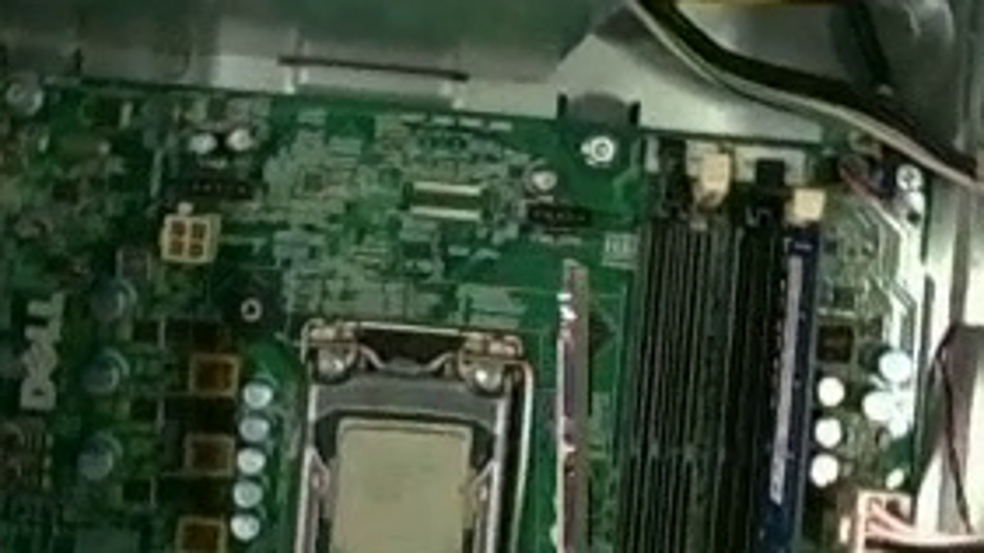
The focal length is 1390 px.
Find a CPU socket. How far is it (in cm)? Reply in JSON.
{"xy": [418, 421], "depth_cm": 31.4}
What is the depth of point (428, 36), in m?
0.261
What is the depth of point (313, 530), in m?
0.312
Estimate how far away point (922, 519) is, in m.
0.335
